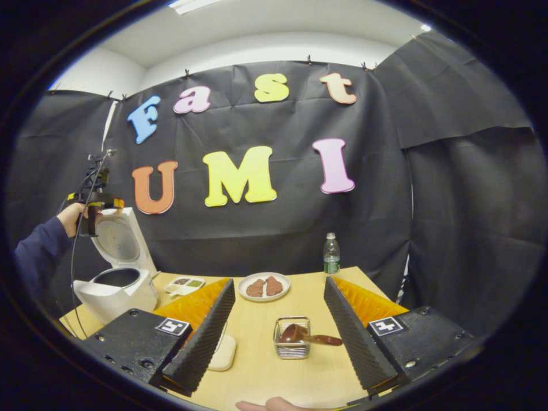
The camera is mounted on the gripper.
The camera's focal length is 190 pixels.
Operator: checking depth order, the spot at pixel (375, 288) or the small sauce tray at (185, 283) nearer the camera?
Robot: the spot at pixel (375, 288)
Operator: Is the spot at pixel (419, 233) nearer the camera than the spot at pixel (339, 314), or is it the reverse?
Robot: the spot at pixel (339, 314)
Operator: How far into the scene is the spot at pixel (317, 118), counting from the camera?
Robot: 85.1 cm
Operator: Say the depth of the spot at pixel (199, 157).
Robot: 86.8 cm
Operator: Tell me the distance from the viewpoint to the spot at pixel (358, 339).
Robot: 6.1 cm
